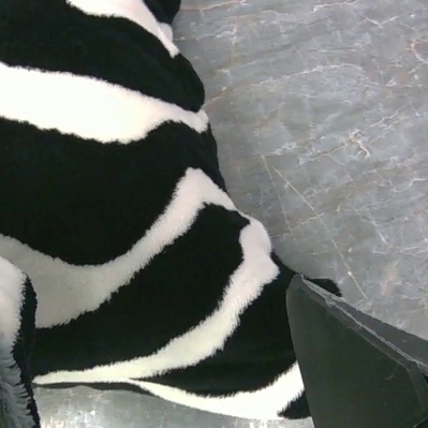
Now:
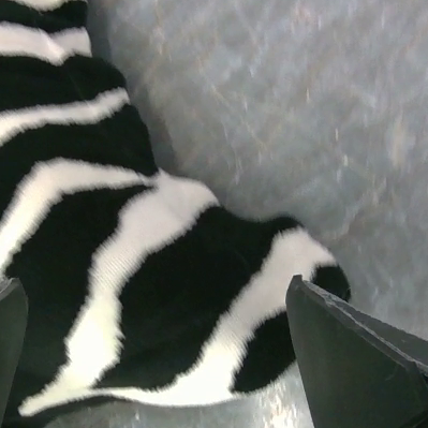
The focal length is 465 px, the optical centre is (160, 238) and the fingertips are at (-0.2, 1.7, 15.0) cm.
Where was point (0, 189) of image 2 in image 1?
[159, 176]
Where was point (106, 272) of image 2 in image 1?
[237, 294]
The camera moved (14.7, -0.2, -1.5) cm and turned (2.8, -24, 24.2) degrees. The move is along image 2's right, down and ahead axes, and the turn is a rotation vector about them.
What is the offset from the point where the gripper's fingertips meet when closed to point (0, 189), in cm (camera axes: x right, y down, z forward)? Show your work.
Same point in image 1: (159, 176)
Lens distortion: small
With the camera's turn undone = (159, 176) rotated by (-2.8, 24, -24.2) degrees = (335, 158)
Shift in x = 335 - 0 = 335 px
Pixels from centre = 335 - 160 = 175 px
Depth = (focal length · move right - pixels from centre · move ahead) / shift = (465 · 14.7 - 175 · (-1.5)) / 335 = (6835.5 - (-262.5)) / 335 = 7098 / 335 = 21.2 cm
Right of the camera = (x - centre x) · depth / focal length = (0 - 160) · 21.2 / 465 = -7.3 cm
Down from the camera = (y - centre y) · depth / focal length = (189 - 238) · 21.2 / 465 = -2.2 cm
Offset = (right, down, depth) - fingertips = (-7.3, -2.2, 21.2) - (-0.2, 1.7, 15.0) = (-7.1, -3.9, 6.2) cm
Between the fingers? no
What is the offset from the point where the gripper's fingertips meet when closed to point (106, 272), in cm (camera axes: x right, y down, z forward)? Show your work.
Same point in image 1: (237, 294)
Lens distortion: small
With the camera's turn undone = (237, 294) rotated by (-2.8, 24, -24.2) degrees = (488, 239)
Shift in x = 488 - 106 = 382 px
Pixels from centre = 488 - 160 = 328 px
Depth = (focal length · move right - pixels from centre · move ahead) / shift = (465 · 14.7 - 328 · (-1.5)) / 382 = (6835.5 - (-492)) / 382 = 7327.5 / 382 = 19.2 cm
Right of the camera = (x - centre x) · depth / focal length = (106 - 160) · 19.2 / 465 = -2.2 cm
Down from the camera = (y - centre y) · depth / focal length = (272 - 238) · 19.2 / 465 = 1.4 cm
Offset = (right, down, depth) - fingertips = (-2.2, 1.4, 19.2) - (-0.2, 1.7, 15.0) = (-2.0, -0.3, 4.2) cm
Between the fingers? no
